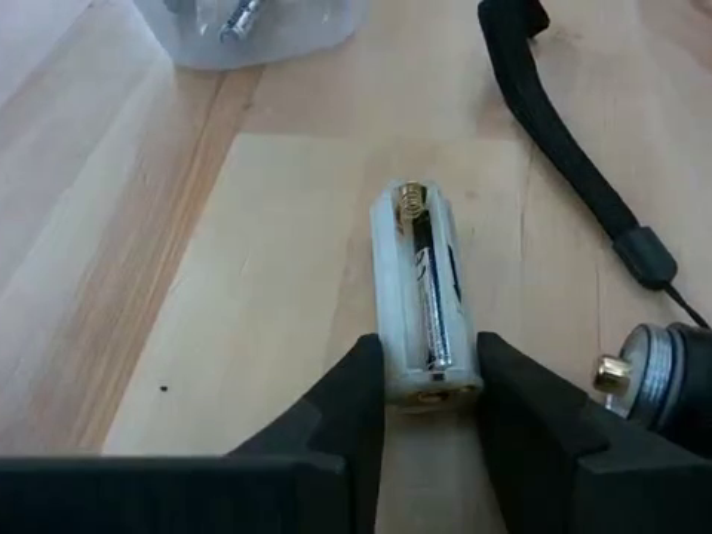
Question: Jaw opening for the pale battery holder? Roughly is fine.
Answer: 19 mm

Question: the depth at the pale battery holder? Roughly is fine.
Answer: 104 mm

